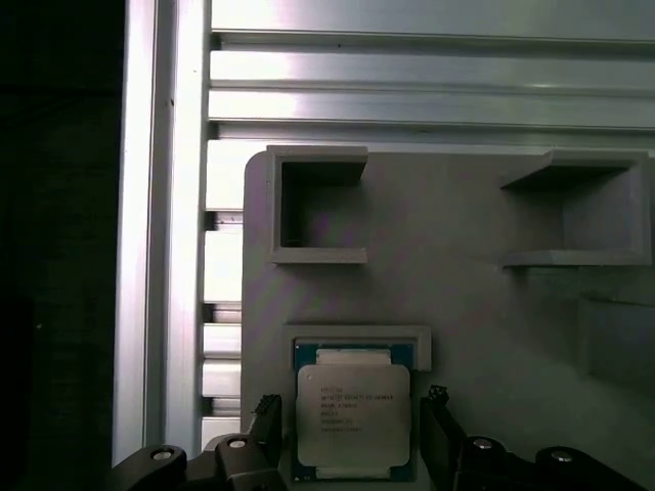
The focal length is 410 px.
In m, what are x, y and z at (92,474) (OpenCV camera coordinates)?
(-0.573, 0.548, 0.983)

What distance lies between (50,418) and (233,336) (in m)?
1.10

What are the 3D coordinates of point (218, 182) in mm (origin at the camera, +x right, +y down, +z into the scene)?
(-47, -30, 177)

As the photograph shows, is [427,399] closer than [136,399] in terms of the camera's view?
Yes

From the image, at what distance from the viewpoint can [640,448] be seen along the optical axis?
6.65 inches

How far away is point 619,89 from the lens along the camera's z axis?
0.18 m

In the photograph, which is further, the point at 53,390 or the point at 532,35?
the point at 53,390

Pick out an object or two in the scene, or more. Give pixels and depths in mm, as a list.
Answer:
- grey fixture plate (461,308): 170 mm
- cpu (353,423): 152 mm

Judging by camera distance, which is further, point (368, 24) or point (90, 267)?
point (90, 267)

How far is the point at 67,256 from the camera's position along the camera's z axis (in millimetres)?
1008

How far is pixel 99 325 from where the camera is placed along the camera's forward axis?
3.279 feet

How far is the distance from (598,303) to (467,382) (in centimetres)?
6.2

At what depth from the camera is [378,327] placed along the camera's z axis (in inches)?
6.19

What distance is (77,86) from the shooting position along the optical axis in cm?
101.4

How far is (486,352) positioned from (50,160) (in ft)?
3.84

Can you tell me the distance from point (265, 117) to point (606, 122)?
15.3 centimetres

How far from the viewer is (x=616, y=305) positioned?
15.3cm

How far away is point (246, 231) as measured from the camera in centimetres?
17.1
